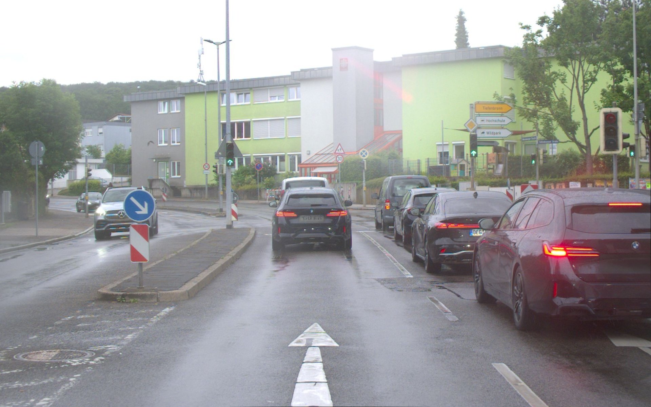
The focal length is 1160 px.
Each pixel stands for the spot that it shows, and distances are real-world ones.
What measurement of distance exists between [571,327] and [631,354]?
62 cm

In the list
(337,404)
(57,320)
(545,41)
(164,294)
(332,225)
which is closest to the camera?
(337,404)

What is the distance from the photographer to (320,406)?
26.1 ft

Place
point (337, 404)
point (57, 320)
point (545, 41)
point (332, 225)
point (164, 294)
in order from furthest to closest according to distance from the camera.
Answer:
point (545, 41) > point (332, 225) > point (164, 294) > point (57, 320) > point (337, 404)

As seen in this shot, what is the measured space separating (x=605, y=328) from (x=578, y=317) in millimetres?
269

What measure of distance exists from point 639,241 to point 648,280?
14.8 inches

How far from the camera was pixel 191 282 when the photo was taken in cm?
1556

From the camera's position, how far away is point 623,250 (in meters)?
11.2

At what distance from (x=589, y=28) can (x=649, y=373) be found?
58664 millimetres

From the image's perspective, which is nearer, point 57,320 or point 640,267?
point 640,267

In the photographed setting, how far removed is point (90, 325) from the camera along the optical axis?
12.5 m

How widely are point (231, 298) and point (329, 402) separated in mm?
7627

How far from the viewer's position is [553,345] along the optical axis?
1113 centimetres

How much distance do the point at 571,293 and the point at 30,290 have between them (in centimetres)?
752

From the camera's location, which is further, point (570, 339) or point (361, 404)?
point (570, 339)

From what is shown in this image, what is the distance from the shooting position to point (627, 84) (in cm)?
7077

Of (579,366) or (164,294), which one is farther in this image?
(164,294)

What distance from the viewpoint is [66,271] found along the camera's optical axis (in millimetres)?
15321

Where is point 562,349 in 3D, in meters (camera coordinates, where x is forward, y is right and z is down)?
(11.14, 2.29, 1.43)

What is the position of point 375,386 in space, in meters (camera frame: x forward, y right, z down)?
(8.77, 0.39, 1.40)

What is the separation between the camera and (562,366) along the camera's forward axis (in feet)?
36.4

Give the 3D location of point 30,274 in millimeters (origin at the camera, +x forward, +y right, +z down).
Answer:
(15313, -3865, 989)

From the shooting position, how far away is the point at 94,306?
15.3 meters
